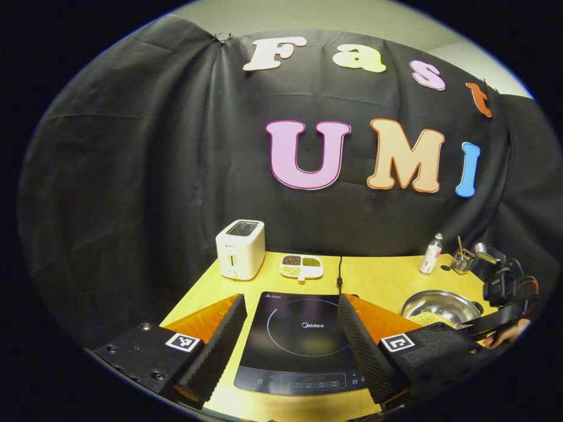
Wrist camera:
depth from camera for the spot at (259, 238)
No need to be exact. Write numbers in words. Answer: Twenty-five inches
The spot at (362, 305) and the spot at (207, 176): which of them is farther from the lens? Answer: The spot at (207, 176)
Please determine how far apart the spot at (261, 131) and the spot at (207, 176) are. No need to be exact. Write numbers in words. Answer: Twelve inches
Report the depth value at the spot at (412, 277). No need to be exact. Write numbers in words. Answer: Twenty-one inches
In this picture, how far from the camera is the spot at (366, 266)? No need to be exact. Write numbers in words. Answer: Twenty-six inches
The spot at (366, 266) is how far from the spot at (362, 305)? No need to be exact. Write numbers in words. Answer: Twenty-five inches
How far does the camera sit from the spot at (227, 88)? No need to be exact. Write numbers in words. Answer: Twenty-five inches
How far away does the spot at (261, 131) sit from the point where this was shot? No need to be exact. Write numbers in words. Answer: Twenty-six inches
